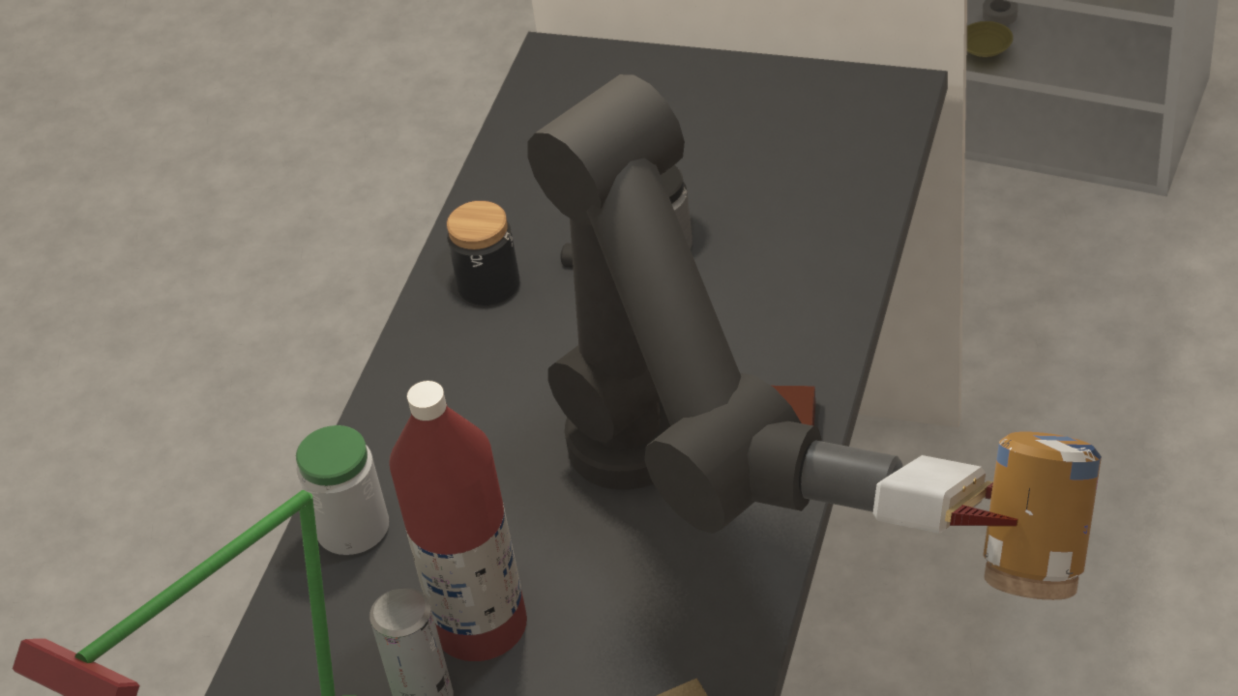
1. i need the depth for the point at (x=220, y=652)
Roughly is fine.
2.9 m
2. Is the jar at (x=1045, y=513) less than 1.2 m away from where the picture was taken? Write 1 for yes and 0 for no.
0
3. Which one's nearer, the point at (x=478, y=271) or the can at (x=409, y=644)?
The can at (x=409, y=644)
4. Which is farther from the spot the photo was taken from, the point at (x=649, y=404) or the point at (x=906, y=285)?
The point at (x=906, y=285)
